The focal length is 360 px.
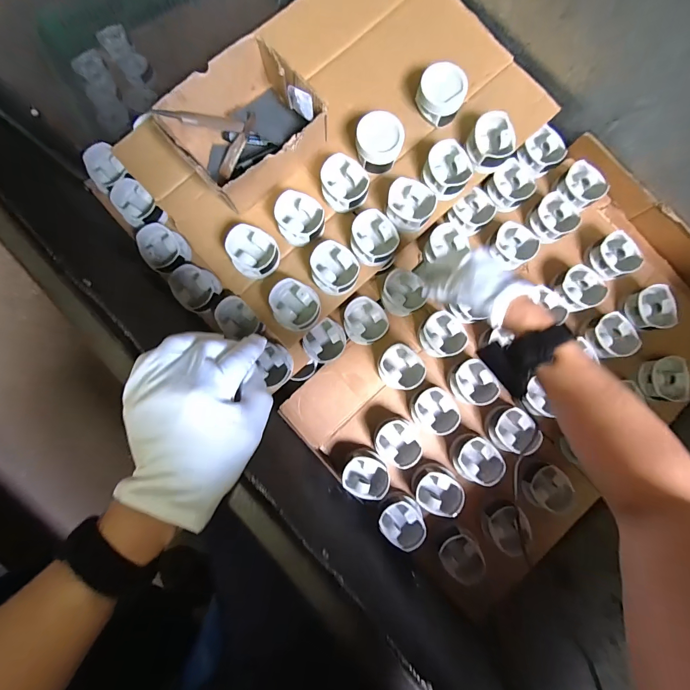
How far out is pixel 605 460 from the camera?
313 mm

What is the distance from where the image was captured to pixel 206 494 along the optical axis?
255 millimetres

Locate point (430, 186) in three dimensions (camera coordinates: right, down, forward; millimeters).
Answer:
(141, -261, 590)

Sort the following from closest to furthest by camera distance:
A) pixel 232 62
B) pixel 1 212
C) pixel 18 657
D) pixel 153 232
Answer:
1. pixel 18 657
2. pixel 1 212
3. pixel 232 62
4. pixel 153 232

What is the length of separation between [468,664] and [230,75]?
2.878 ft

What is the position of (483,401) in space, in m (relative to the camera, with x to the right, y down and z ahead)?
(0.229, 0.093, 0.591)

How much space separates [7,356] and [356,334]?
39.41 inches

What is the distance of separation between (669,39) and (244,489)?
75.7 cm

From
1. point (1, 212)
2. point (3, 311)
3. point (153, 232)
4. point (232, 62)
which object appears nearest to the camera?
point (1, 212)

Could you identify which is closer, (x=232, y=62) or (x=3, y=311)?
(x=232, y=62)

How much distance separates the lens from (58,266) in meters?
0.30

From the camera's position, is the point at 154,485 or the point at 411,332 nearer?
the point at 154,485

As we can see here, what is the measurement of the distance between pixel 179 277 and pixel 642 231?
2.767 feet

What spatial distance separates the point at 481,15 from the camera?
62.9 cm

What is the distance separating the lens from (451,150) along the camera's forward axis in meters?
0.58

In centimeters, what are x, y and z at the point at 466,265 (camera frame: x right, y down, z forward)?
(14.2, -9.3, 41.9)

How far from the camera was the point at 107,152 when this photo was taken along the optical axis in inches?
24.39

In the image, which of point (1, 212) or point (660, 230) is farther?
point (660, 230)

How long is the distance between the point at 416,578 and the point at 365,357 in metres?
0.36

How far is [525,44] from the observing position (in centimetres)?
61.2

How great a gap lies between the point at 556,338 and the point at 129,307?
0.63 metres

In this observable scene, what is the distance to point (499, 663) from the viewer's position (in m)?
0.49

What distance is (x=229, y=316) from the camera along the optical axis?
24.32 inches
